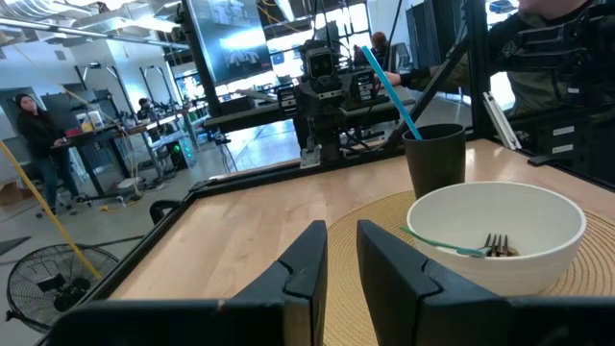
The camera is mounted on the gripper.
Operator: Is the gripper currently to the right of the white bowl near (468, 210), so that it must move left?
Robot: no
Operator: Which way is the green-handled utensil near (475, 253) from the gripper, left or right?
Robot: right
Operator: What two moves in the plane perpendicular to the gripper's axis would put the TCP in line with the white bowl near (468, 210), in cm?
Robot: 17.8 right; 11.0 down
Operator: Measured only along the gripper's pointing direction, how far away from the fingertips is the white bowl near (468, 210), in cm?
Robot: 23.8
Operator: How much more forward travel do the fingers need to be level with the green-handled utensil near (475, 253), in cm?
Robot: 13.1
